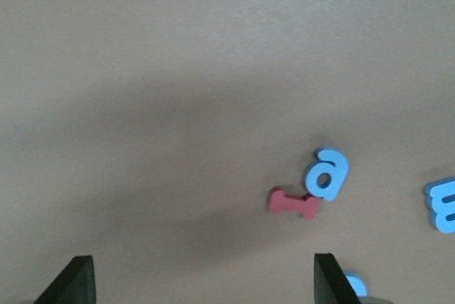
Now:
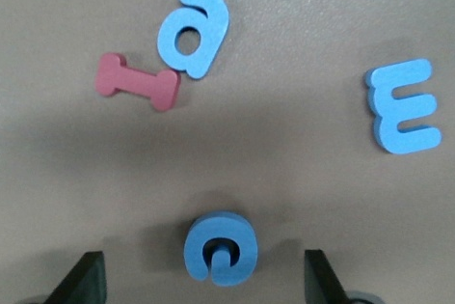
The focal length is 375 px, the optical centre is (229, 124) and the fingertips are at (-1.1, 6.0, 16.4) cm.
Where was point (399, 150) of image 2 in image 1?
[447, 230]
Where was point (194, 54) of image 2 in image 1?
[327, 188]
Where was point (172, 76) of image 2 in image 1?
[315, 201]
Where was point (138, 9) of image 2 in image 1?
[289, 161]
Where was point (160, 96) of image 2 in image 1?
[308, 212]
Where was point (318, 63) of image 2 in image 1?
[398, 183]
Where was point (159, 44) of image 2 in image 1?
[307, 183]
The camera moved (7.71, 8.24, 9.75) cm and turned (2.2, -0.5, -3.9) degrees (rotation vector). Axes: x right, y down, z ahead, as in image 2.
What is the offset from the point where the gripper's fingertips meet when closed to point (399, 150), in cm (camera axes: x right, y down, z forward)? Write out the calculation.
Match in image 1: (447, 230)
Lens distortion: small
With the camera's turn undone = (447, 230) rotated by (-2.2, 0.5, 3.9) degrees = (446, 261)
Shift in y = 261 - 150 = 111 px
Pixels from centre = 261 - 124 = 137 px
Depth = (focal length · move down - pixels from centre · move ahead) / shift = (375 · 8.24 - 137 · 9.75) / 111 = (3090 - 1335.75) / 111 = 1754.25 / 111 = 15.8 cm
Right of the camera = (x - centre x) · depth / focal length = (399 - 229) · 15.8 / 375 = 7.2 cm
Down from the camera = (y - centre y) · depth / focal length = (150 - 124) · 15.8 / 375 = 1.1 cm
From the fingertips = (right, down, depth) - fingertips = (7.2, 1.1, 15.8) - (-1.1, 6.0, 16.4) = (8.3, -4.9, -0.6) cm
Between the fingers? no
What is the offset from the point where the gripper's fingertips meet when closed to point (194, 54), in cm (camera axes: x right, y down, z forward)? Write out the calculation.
Match in image 1: (327, 188)
Lens distortion: small
With the camera's turn undone = (327, 188) rotated by (-2.2, 0.5, 3.9) degrees = (326, 210)
Shift in y = 210 - 54 = 156 px
Pixels from centre = 210 - 124 = 86 px
Depth = (focal length · move down - pixels from centre · move ahead) / shift = (375 · 8.24 - 86 · 9.75) / 156 = (3090 - 838.5) / 156 = 2251.5 / 156 = 14.4 cm
Right of the camera = (x - centre x) · depth / focal length = (194 - 229) · 14.4 / 375 = -1.3 cm
Down from the camera = (y - centre y) · depth / focal length = (54 - 124) · 14.4 / 375 = -2.7 cm
From the fingertips = (right, down, depth) - fingertips = (-1.3, -2.7, 14.4) - (-1.1, 6.0, 16.4) = (-0.2, -8.7, -2.0) cm
Between the fingers? no
